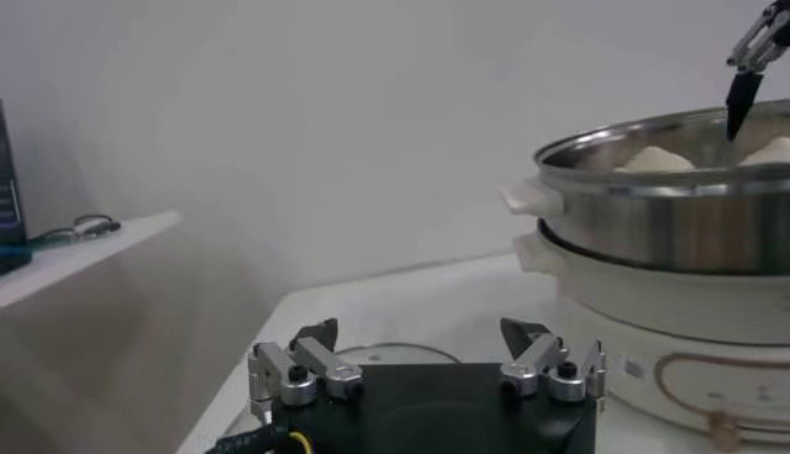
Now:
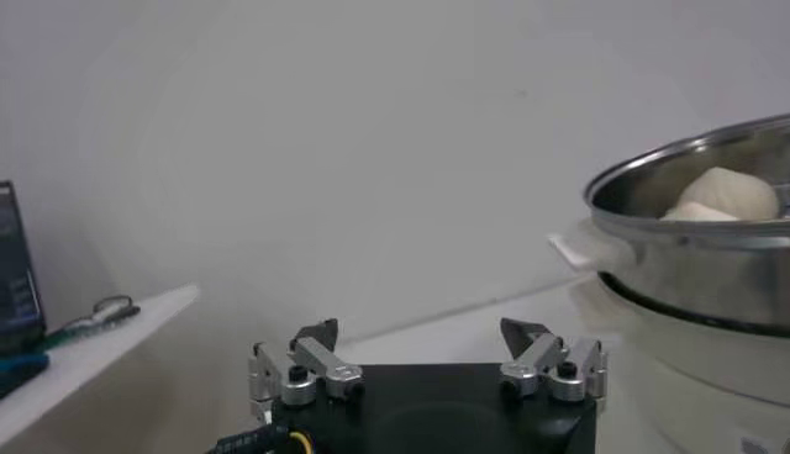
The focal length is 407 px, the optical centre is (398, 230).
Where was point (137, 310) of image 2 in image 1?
[118, 226]
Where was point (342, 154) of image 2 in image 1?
[327, 104]
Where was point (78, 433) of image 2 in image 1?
[48, 346]
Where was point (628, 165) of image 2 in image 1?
[578, 139]
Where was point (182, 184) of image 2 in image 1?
[169, 115]
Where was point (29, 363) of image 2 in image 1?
[12, 254]
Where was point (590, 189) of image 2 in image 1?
[541, 153]
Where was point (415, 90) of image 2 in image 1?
[403, 50]
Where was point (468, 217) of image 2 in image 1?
[440, 178]
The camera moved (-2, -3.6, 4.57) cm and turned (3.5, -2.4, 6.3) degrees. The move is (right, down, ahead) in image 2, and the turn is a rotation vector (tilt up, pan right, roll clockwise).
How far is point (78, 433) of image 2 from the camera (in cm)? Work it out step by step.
In image 1: (48, 346)
Lens distortion: small
With the camera's turn undone = (48, 346) rotated by (-3.5, 2.4, -6.3) degrees = (85, 406)
Parallax in y = 406 - 433 = -27 px
Pixels from centre = 406 - 230 = 176 px
Depth = (focal length · move down - pixels from centre · move ahead) / parallax = (407 · (-3.6) - 176 · 4.57) / (-27) = (-1465.2 - 804.32) / (-27) = -2269.52 / (-27) = 84.1 cm
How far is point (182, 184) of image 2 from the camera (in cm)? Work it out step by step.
In image 1: (169, 115)
Lens distortion: small
With the camera's turn undone = (169, 115) rotated by (-3.5, 2.4, -6.3) degrees = (184, 167)
Parallax in y = 167 - 184 = -17 px
Pixels from centre = 167 - 230 = -63 px
Depth = (focal length · move down - pixels from centre · move ahead) / parallax = (407 · (-3.6) - (-63) · 4.57) / (-17) = (-1465.2 - (-287.91)) / (-17) = -1177.29 / (-17) = 69.3 cm
